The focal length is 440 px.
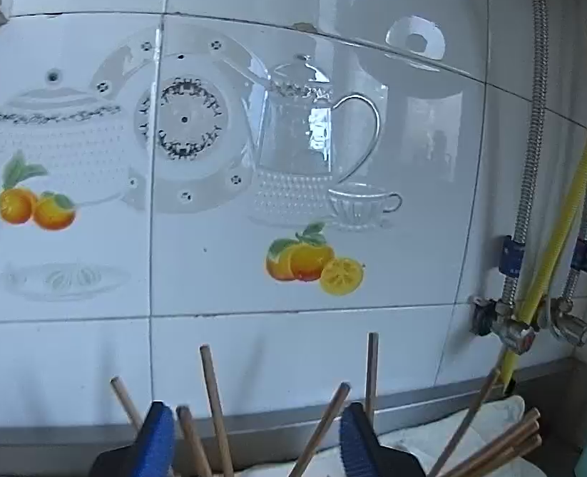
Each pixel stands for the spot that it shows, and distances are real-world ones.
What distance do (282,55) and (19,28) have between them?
21.4 centimetres

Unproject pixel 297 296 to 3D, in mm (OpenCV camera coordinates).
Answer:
(3, 53, 402)

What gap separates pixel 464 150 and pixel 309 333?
251mm

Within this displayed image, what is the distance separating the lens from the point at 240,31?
0.330 meters

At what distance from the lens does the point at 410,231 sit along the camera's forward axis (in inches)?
17.07

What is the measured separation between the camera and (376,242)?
1.379ft

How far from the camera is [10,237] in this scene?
295 mm

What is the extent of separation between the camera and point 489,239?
0.478 metres

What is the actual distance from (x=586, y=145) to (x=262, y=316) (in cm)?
41.1

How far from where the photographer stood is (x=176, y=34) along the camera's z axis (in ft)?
1.025

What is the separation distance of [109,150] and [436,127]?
0.304 metres

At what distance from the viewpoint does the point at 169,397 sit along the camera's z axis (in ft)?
1.234

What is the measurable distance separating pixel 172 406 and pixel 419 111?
369mm

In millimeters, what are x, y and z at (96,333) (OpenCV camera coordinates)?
(-166, 77, 339)

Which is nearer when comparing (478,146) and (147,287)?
(147,287)

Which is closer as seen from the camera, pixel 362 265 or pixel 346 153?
pixel 346 153

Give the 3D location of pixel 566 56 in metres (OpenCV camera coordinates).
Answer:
(0.370, -0.259, 0.476)

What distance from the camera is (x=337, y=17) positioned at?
1.170 ft

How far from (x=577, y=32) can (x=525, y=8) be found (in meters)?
0.124

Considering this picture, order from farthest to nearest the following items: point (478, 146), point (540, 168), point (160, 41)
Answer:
point (540, 168) → point (478, 146) → point (160, 41)

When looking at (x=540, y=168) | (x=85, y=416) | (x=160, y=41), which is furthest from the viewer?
(x=540, y=168)

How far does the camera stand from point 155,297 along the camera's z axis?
352mm

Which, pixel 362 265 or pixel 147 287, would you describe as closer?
pixel 147 287
